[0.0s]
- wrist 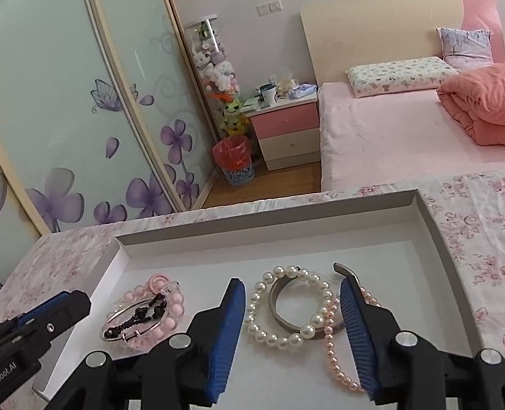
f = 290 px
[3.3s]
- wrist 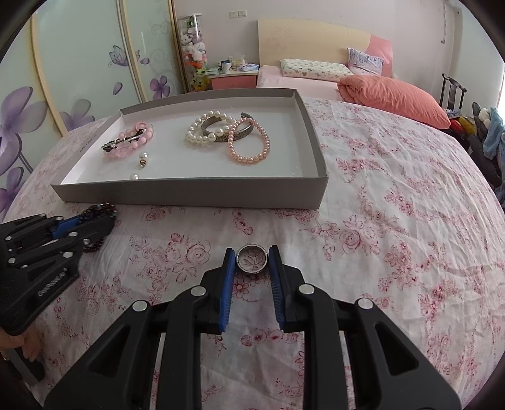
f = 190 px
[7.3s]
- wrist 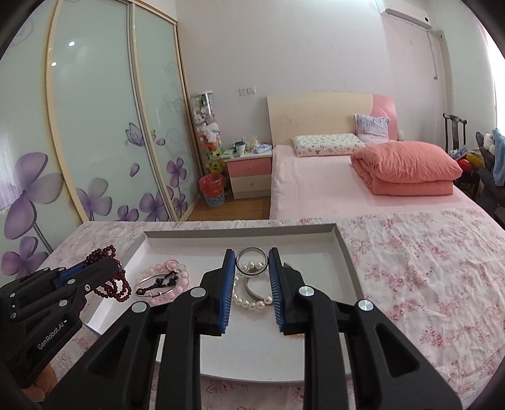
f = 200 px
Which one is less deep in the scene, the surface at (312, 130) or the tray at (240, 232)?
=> The tray at (240, 232).
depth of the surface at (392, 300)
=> 17 centimeters.
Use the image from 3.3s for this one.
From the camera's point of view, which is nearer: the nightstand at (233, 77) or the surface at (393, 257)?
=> The surface at (393, 257).
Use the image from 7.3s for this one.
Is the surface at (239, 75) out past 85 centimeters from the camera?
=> Yes.
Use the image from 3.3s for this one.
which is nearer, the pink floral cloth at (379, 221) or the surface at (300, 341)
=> The surface at (300, 341).
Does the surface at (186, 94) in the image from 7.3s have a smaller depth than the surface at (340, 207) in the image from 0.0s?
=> No.
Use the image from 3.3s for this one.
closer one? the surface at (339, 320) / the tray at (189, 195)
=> The surface at (339, 320).
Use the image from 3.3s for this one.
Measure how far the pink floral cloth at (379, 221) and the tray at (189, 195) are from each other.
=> 16 centimeters.
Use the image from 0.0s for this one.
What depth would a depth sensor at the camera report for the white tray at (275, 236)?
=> 27 centimeters.
